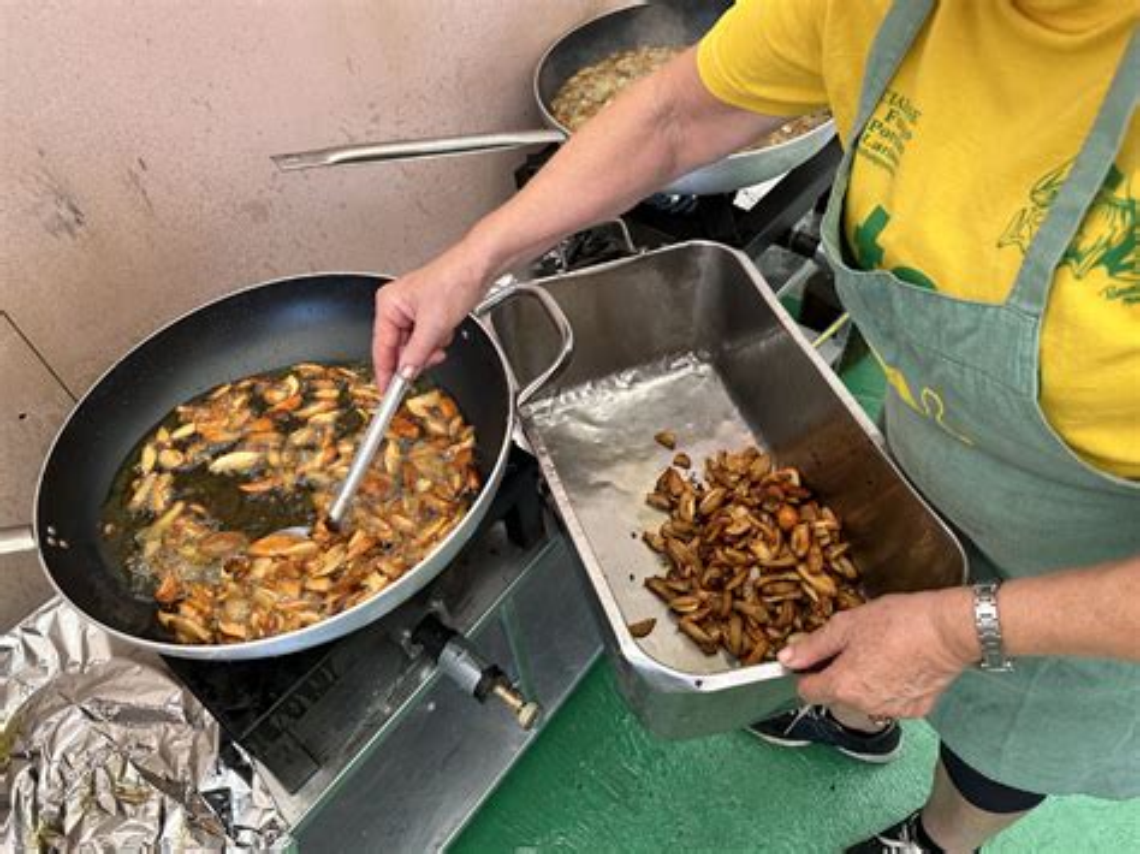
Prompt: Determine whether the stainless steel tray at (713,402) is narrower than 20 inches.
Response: Yep.

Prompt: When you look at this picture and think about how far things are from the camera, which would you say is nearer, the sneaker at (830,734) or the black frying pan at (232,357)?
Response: black frying pan

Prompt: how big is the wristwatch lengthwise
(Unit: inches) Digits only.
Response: 2.5

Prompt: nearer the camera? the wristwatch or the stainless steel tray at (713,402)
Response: wristwatch

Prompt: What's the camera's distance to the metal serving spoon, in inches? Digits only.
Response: 36.1

